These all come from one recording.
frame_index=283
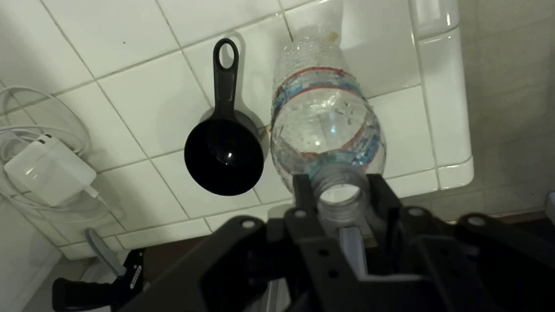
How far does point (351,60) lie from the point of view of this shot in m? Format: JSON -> {"result_m": 0.359}
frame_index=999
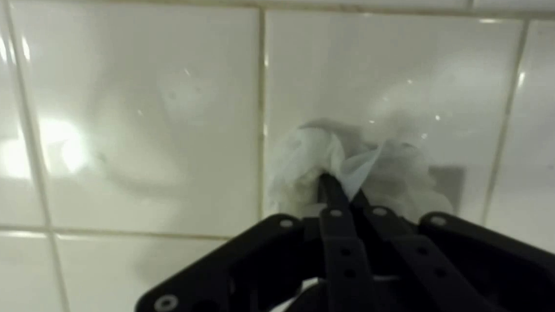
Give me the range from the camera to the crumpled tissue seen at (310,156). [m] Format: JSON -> {"result_m": 0.164}
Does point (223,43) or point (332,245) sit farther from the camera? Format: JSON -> {"result": "point (223,43)"}
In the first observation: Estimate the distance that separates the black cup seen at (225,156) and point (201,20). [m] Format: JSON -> {"result_m": 0.156}
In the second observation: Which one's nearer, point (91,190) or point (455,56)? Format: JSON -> {"result": "point (455,56)"}
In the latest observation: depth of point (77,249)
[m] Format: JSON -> {"result_m": 0.193}
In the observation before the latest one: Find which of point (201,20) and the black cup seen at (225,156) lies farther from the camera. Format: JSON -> {"result": "black cup seen at (225,156)"}
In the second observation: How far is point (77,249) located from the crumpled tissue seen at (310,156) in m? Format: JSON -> {"result_m": 0.137}
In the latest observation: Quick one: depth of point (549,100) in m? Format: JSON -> {"result_m": 0.157}
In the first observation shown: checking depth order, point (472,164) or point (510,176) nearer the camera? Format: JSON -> {"result": "point (472,164)"}
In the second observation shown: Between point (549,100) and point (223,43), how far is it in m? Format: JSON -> {"result_m": 0.145}
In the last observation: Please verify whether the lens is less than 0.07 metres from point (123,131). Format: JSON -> {"result": false}
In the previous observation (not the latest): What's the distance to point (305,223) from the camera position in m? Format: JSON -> {"result_m": 0.121}
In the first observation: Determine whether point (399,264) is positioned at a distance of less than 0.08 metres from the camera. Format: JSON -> {"result": false}
